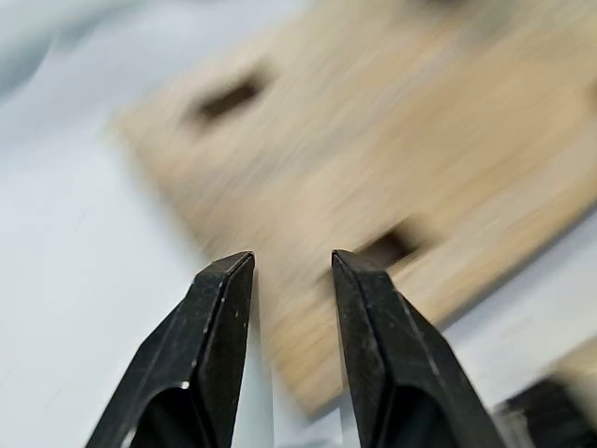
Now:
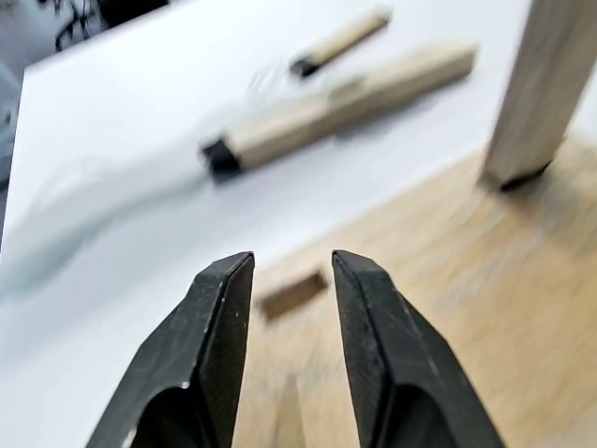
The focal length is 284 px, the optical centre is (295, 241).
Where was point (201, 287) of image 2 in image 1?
on the gripper
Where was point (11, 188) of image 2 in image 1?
out of view
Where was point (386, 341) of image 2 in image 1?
on the gripper
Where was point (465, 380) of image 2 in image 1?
on the gripper
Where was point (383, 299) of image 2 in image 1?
on the gripper
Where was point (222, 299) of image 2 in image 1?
on the gripper
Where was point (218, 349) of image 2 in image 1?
on the gripper
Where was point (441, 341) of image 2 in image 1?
on the gripper
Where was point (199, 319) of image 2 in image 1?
on the gripper
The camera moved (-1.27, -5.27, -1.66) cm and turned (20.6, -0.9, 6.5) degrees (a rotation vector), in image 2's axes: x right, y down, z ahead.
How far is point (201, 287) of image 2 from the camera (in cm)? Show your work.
Same point in image 1: it moves with the camera, so can't triangulate
Depth: about 7.1 cm
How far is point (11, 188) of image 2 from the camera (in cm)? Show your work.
Same point in image 1: out of view, so can't triangulate
Depth: about 30.5 cm
